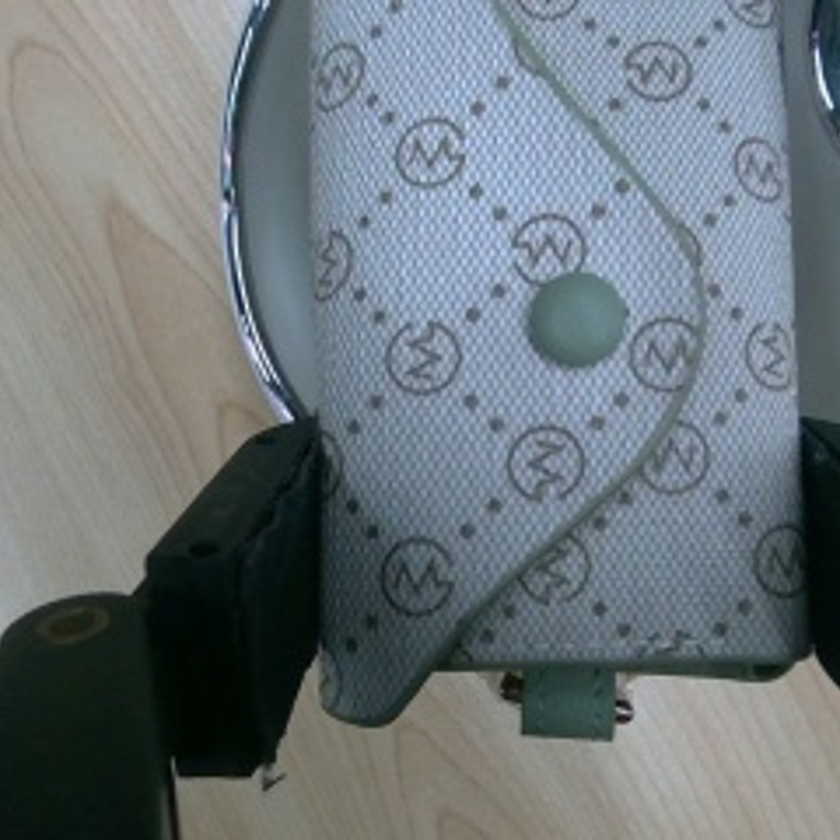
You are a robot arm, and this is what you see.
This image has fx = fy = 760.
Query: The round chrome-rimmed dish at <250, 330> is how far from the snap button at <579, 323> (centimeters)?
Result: About 6.6 cm.
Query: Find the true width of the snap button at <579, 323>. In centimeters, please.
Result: About 1.0 cm.
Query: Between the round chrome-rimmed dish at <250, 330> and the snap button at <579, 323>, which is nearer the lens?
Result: The snap button.
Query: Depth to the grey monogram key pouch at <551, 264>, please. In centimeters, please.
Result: About 8.5 cm.
